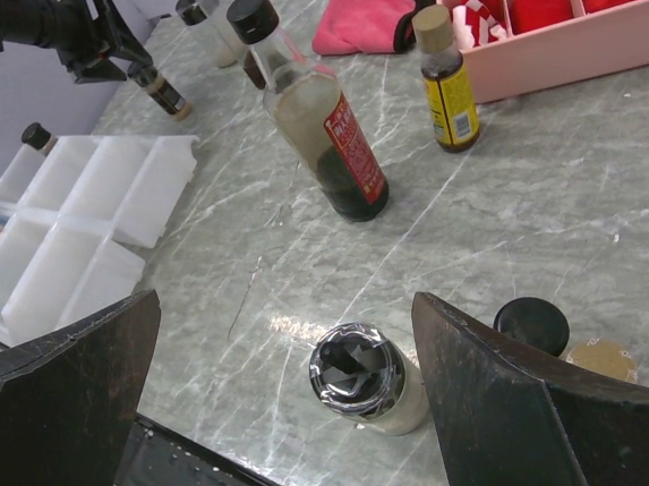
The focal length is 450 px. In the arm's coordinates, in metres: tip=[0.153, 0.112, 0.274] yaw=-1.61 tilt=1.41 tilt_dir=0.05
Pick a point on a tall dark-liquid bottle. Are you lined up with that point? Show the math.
Tall dark-liquid bottle: pixel (306, 103)
Where the gripper would land, going straight down: (443, 417)
Offset right in the image ≈ -0.041 m
Offset up in the image ≈ 0.212 m
Image right, in the arm's axes = (cos(yaw), sin(yaw)) = (cos(-1.61), sin(-1.61)) = (-0.039, -0.999)
Image up, in the arm's axes = (-sin(yaw), cos(yaw)) = (0.999, -0.039)
Move = offset right × image right + offset up × image up = -0.041 × (-0.039, -0.999) + 0.212 × (0.999, -0.039) = (0.213, 0.033) m
Target = tip + move = (0.153, 0.112) + (0.213, 0.033) = (0.366, 0.145) m
Distance to move = √(0.213² + 0.033²) = 0.216 m
Lined up (within 0.02 m)? 0.216 ≥ 0.02, so no
